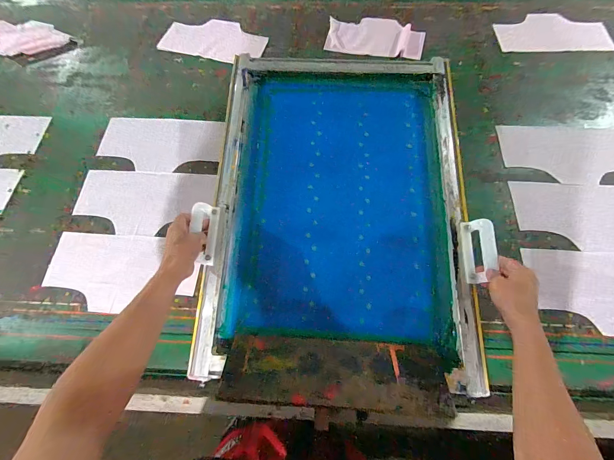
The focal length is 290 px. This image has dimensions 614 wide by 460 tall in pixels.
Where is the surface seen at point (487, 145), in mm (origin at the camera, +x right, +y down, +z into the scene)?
(455, -214, 732)

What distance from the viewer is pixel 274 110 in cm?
71.2

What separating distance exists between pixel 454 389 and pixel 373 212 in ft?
1.178

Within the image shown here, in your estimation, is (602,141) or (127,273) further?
(602,141)

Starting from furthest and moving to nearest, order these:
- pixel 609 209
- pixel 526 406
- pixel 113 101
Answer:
1. pixel 113 101
2. pixel 609 209
3. pixel 526 406

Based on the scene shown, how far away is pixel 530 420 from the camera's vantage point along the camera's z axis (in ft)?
1.242

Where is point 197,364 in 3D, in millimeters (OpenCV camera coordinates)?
(-200, 245, 532)

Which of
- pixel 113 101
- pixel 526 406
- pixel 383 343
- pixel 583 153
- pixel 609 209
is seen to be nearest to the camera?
pixel 526 406

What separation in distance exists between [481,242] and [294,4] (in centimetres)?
95.7

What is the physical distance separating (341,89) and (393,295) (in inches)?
20.59

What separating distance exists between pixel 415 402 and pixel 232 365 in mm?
308

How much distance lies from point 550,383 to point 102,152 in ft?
3.347

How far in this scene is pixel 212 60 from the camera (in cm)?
87.7

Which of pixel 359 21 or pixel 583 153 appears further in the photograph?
pixel 359 21

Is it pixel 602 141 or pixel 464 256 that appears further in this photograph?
pixel 602 141

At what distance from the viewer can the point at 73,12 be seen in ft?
3.179

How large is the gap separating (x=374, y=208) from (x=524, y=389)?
38.8cm

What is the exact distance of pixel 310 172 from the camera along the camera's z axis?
0.663 m

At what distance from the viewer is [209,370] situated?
53.1cm

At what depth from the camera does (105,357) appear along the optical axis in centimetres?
37.1

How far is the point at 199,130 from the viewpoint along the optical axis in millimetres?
772

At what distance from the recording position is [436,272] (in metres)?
0.587

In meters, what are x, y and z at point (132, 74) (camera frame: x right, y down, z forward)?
(-0.521, -0.465, 0.871)
